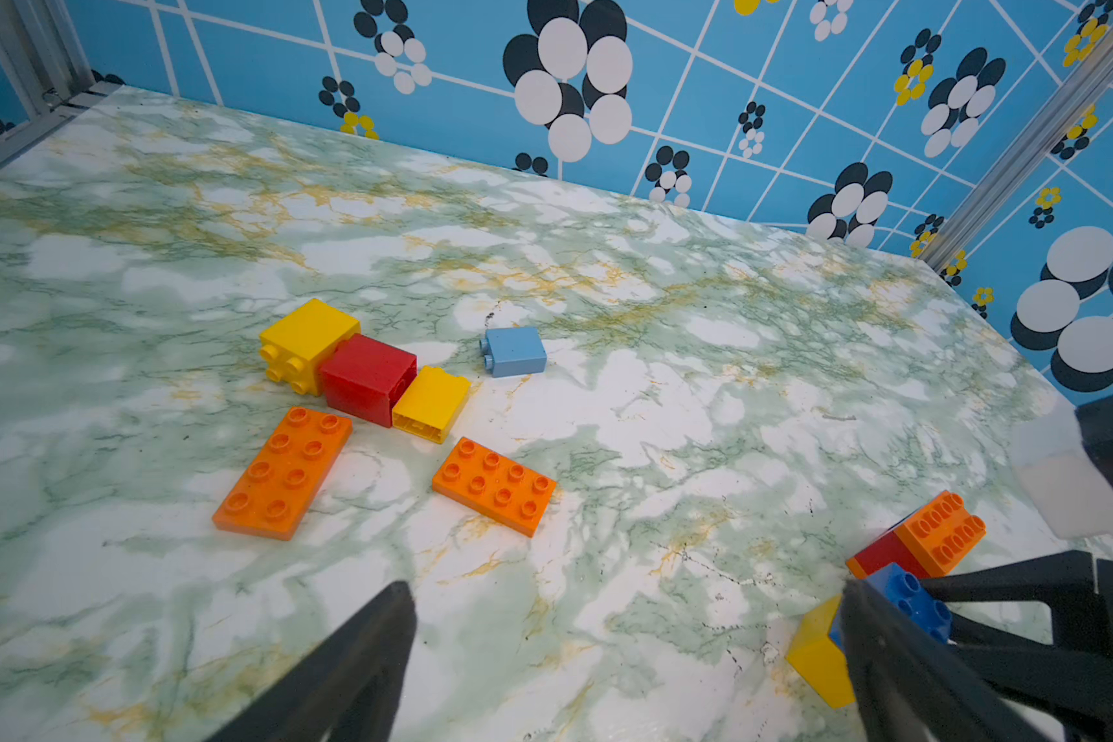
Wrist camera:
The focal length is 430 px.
How much jaw opening does the orange studded block at column 263, row 508 require?
Answer:
0.037m
From this vantage point, how far off is the red plastic cube at column 371, row 371?
Answer:
0.254m
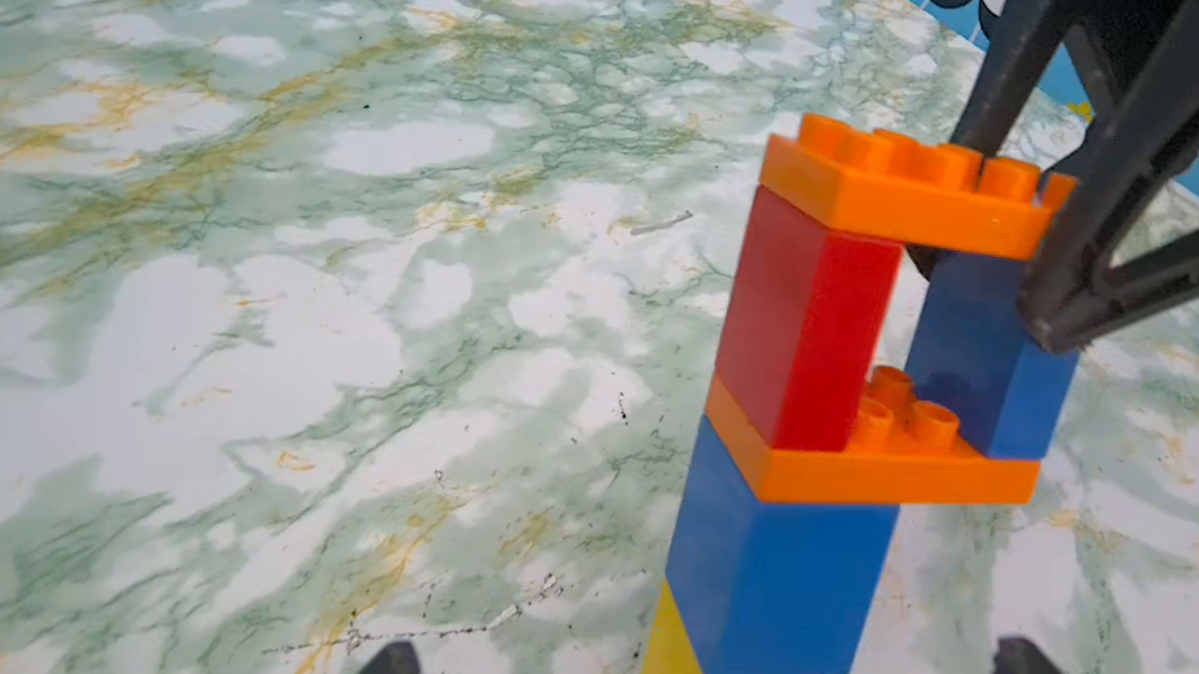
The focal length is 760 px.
How much jaw opening does the orange brick at column 885, row 185 require?
Answer:
0.018m
From this vantage point, how far off is the orange brick at column 885, row 185?
Answer:
0.128m
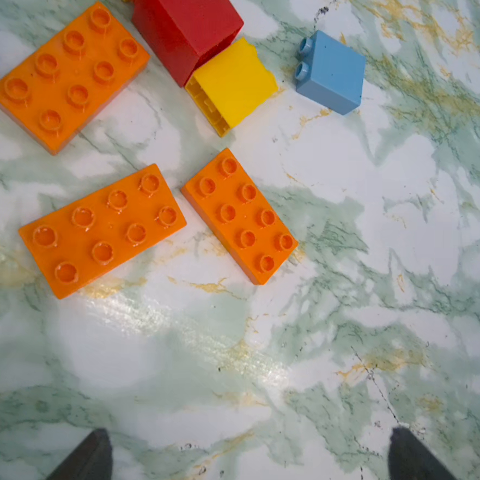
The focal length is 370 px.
From this vantage point, how far off is the orange plate at column 60, row 87?
Answer:
0.160m
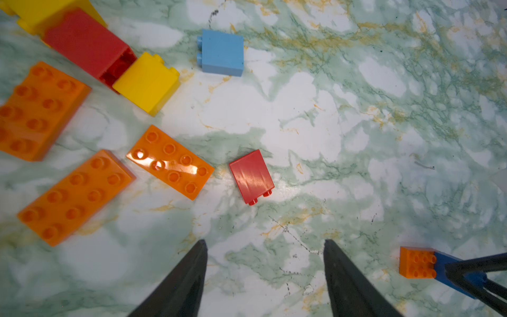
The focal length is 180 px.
From this vantage point, how far off is the red lego brick at column 250, row 173?
Answer:
0.167m
